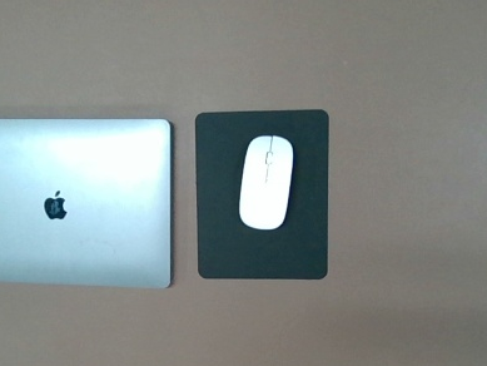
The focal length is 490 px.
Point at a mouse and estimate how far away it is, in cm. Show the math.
Pixel: (266, 182)
Edges: (259, 229), (272, 135)
Span in the image = sqrt((272 - 259)^2 + (229 - 135)^2) = 95 px
Real span ≈ 11.5 cm
Distance from the camera = focal length * real span / span in the image = 490 * 11.5 / 95 = 59.3 cm
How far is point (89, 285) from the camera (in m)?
0.636
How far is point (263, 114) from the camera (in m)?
0.593
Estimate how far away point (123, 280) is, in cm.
63.1
